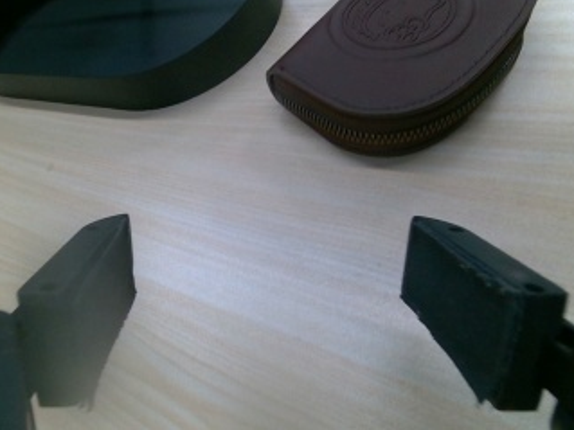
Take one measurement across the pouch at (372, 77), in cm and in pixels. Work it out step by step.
Physical size ≈ 10.0 cm
Opposite edges: (267, 77), (502, 77)
Size in pixels = 502 − 267 = 235 px
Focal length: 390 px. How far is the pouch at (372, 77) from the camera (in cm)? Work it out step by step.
Depth = focal length × physical size ÷ size in pixels = 390 × 10.0 ÷ 235 = 16.6 cm
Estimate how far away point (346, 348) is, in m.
0.141
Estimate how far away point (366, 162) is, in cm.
17.4
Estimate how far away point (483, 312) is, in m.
0.069
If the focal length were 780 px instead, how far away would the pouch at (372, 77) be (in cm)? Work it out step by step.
Depth = focal length × physical size ÷ size in pixels = 780 × 10.0 ÷ 235 = 33.2 cm
